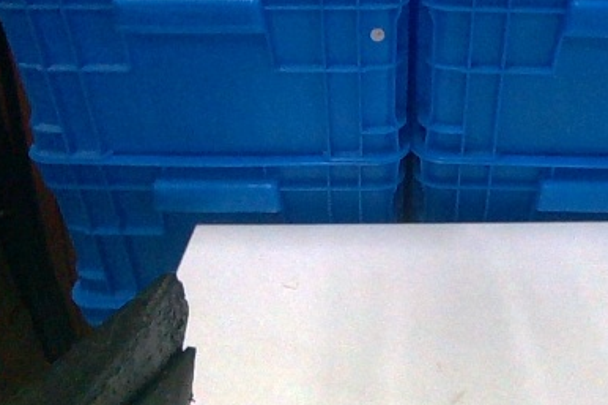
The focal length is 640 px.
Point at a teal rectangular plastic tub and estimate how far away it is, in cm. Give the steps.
Pixel: (183, 19)
Endpoints: (0, 19), (406, 23)
Size in pixels = √((406 - 0)² + (23 - 19)²) = 406 px
True size ≈ 29.3 cm
Distance = focal length × true size / size in pixels = 640 × 29.3 / 406 = 46.2 cm
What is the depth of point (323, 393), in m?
0.383
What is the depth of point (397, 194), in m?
0.541
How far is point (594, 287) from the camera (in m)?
0.466
